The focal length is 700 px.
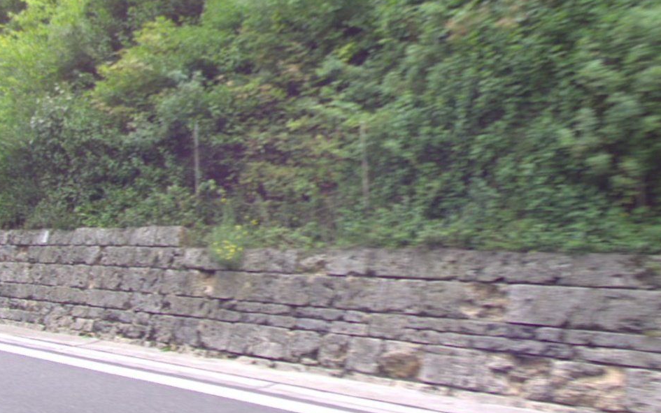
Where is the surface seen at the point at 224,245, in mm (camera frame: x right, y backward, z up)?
(-1383, -8979, -492)

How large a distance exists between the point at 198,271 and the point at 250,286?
41.9 inches

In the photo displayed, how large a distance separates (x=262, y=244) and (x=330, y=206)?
97cm

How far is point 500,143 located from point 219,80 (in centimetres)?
495

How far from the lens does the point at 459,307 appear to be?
6865 mm

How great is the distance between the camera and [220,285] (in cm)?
895

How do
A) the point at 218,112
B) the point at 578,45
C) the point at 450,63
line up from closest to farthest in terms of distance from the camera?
the point at 578,45 < the point at 450,63 < the point at 218,112

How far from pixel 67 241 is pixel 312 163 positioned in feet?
16.4

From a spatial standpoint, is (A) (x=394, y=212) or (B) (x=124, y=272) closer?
(A) (x=394, y=212)

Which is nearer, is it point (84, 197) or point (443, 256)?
point (443, 256)

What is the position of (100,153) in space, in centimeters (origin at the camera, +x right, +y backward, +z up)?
(-393, -1174, 88)

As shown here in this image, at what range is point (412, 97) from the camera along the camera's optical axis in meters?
8.01

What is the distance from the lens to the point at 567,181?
6.77 meters

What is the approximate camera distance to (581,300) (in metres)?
6.18

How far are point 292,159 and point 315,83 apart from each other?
42.5 inches

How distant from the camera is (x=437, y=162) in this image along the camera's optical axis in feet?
25.8

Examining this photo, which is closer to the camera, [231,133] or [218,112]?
[231,133]

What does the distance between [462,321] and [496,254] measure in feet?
2.37

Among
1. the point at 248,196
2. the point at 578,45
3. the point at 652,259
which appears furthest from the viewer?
the point at 248,196

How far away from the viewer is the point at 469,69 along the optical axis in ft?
25.2

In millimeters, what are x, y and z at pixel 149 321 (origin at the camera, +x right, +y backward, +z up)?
(-2537, -9593, -1553)

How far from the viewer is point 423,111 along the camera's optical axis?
806cm

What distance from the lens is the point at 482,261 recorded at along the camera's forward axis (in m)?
6.85
